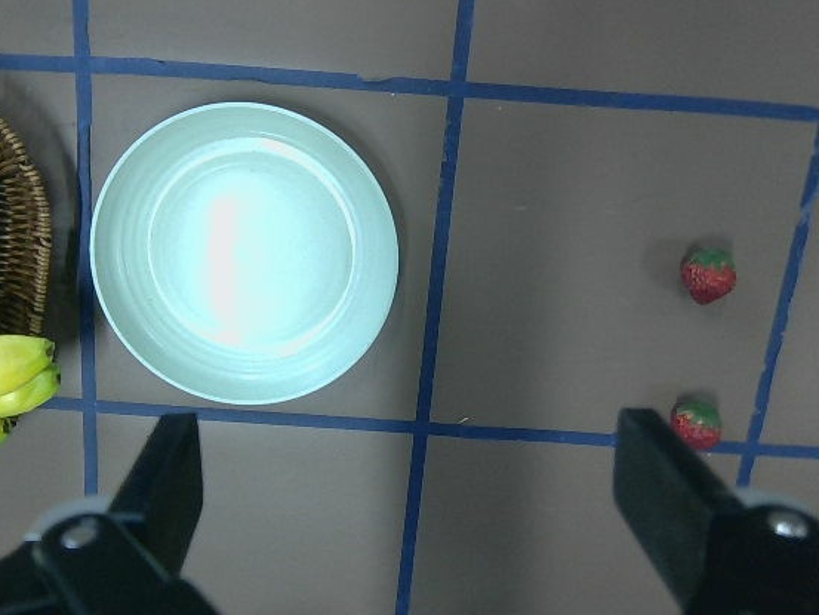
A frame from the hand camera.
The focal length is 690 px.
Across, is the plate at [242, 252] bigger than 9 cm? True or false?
True.
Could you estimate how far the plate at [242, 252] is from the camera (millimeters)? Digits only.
459
